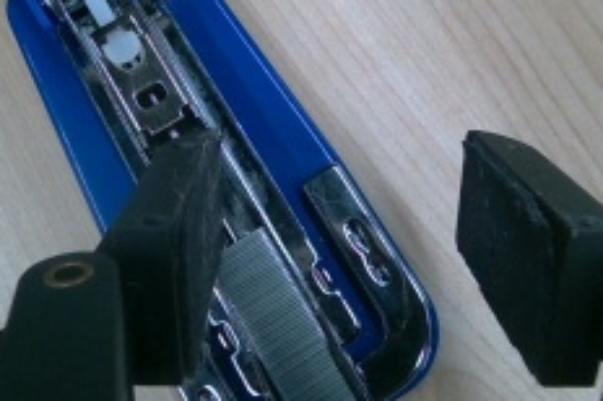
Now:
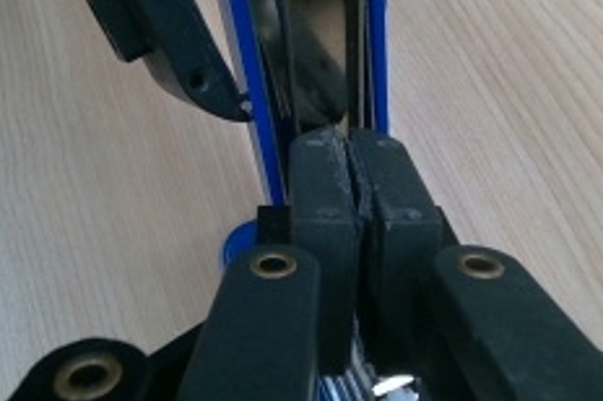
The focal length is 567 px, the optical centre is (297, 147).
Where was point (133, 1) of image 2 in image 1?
moved
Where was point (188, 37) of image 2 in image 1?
moved
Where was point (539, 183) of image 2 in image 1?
out of view
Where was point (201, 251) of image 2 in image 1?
[1, 24]
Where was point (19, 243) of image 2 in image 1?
out of view
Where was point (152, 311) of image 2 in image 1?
out of view
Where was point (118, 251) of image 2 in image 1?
out of view
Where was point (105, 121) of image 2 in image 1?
out of view
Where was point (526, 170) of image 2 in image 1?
out of view
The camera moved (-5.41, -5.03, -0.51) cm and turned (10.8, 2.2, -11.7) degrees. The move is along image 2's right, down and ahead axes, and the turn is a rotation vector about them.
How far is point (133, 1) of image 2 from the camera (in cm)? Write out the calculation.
Match in image 1: it moved, so can't triangulate
Depth by eye ≈ 9.4 cm
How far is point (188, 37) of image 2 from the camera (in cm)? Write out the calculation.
Match in image 1: it moved, so can't triangulate
Depth by eye ≈ 9.7 cm
